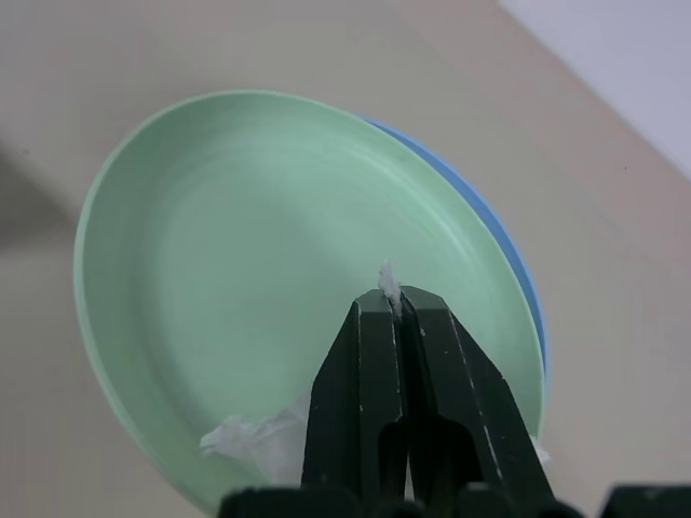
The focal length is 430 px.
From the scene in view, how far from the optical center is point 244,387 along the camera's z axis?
0.458ft

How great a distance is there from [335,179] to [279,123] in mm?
38

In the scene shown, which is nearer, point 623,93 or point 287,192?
point 287,192

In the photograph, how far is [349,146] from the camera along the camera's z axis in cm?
21.9

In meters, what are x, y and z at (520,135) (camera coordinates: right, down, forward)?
(0.164, -0.112, 0.380)

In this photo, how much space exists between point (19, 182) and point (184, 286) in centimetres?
8.2

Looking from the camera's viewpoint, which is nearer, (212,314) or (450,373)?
(450,373)

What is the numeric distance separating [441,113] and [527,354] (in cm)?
20.9

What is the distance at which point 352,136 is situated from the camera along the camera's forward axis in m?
0.22

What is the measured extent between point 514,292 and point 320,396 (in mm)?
182

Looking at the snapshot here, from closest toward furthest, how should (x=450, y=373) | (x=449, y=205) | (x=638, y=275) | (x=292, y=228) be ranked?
1. (x=450, y=373)
2. (x=292, y=228)
3. (x=449, y=205)
4. (x=638, y=275)

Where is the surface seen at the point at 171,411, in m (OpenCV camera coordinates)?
(-0.048, 0.043, 0.122)

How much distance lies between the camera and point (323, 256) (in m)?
0.19

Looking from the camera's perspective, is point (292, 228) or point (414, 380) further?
point (292, 228)

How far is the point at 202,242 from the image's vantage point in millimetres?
164

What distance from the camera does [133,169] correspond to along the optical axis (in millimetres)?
151

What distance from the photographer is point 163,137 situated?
161mm

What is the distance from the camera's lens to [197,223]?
0.546ft

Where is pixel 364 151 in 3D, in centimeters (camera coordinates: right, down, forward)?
(1.4, -5.7, 22.3)

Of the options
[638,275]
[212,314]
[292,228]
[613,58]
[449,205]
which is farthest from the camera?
[613,58]

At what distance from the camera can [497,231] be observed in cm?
25.2

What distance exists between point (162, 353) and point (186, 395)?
0.051ft

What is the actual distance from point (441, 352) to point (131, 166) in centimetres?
13.0
